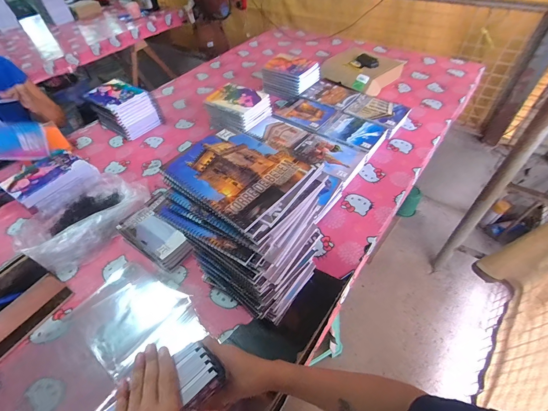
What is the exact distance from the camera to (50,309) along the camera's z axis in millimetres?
673

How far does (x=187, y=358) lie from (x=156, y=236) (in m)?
0.400

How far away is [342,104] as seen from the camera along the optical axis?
3.551 ft

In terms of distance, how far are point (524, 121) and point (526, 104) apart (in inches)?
3.79

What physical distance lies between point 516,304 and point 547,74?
3.852 feet

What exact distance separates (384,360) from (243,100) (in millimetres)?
1385

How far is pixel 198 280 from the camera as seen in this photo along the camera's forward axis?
700mm

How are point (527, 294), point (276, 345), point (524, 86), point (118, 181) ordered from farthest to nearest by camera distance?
point (524, 86), point (527, 294), point (118, 181), point (276, 345)

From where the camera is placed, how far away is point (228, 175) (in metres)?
0.424

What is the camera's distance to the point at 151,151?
106.3cm

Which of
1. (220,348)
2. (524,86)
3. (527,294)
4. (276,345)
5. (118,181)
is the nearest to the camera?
(220,348)

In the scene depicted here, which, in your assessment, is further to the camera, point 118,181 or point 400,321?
point 400,321

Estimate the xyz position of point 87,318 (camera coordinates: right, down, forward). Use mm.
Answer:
(-433, 263, 651)

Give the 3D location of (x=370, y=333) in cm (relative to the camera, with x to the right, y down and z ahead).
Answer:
(50.5, 67.3, 147.1)

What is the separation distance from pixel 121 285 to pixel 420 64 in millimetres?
1529

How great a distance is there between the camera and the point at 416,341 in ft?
4.715

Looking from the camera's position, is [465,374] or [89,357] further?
[465,374]

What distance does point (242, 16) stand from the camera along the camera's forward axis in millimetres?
1976

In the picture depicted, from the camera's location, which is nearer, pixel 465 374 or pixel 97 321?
pixel 97 321

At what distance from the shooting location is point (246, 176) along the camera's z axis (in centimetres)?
41.9

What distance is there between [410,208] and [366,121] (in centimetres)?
77.4

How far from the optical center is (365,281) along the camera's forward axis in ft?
5.356

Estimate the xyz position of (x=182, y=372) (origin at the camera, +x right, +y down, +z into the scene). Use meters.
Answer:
(-0.126, 0.229, 0.384)
